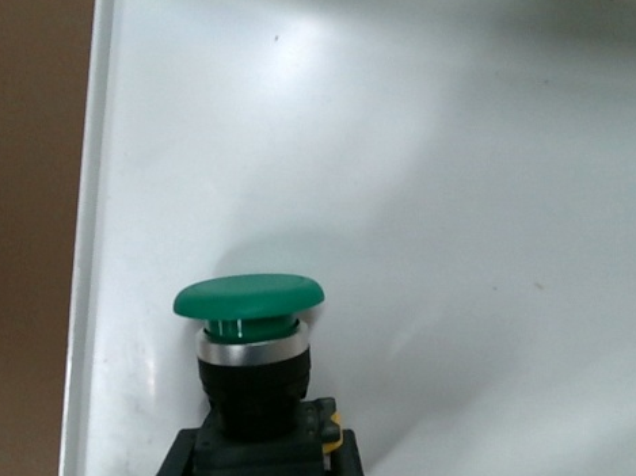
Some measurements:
Prompt: How far away does the spot at pixel <330, 265> sit from the point where this was shot?
A. 54.8 cm B. 19.8 cm C. 27.8 cm D. 39.0 cm
Response: B

Prompt: If I'm looking through this camera, how far away is the spot at pixel <350, 353>?
A. 85.4 cm B. 20.1 cm C. 41.4 cm
Response: B

Prompt: Tell me the distance from the viewpoint to the spot at pixel <587, 307>.
A. 11.9 cm B. 34.0 cm C. 20.1 cm D. 57.3 cm
Response: C

Prompt: Estimate the camera's range to the spot at pixel <633, 15>.
A. 31.4 cm B. 50.1 cm C. 12.3 cm D. 19.6 cm
Response: D

Prompt: distance from camera to the spot at pixel <96, 91>?
A. 18.9 cm B. 40.6 cm C. 27.7 cm
Response: A

Prompt: How far does the spot at pixel <160, 247> lie from the point of view of this shot?
A. 19.6 cm B. 117.2 cm C. 64.5 cm D. 35.5 cm
Response: A

Prompt: distance camera the spot at pixel <129, 315>
A. 10.6 cm B. 68.2 cm C. 36.7 cm D. 19.8 cm
Response: D

